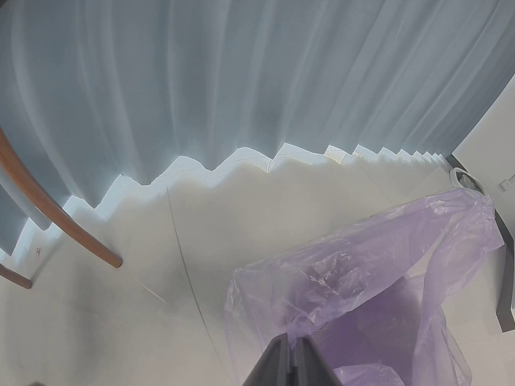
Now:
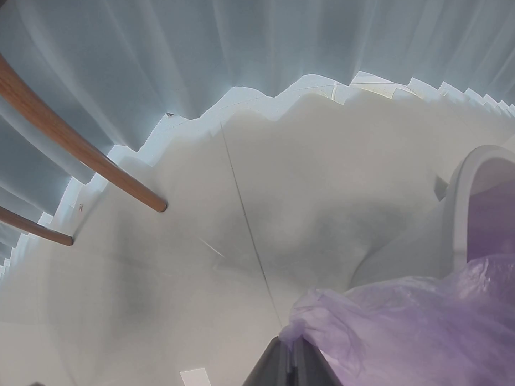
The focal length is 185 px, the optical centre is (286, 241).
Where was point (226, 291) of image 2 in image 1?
[175, 334]
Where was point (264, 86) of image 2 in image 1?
[204, 160]
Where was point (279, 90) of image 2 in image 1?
[216, 164]
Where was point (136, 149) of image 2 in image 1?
[93, 205]
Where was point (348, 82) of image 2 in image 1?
[273, 156]
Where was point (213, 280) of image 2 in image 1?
[164, 326]
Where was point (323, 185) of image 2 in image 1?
[248, 246]
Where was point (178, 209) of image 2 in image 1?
[131, 266]
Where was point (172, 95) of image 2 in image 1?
[128, 163]
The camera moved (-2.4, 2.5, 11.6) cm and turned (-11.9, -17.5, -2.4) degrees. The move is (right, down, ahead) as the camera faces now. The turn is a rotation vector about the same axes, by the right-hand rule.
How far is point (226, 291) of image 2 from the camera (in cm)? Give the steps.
In image 1: (175, 334)
Lens distortion: too large to triangulate
Depth ≈ 29.6 cm
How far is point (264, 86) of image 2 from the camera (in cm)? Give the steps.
In image 1: (204, 160)
Lens distortion: too large to triangulate
Depth ≈ 36.8 cm
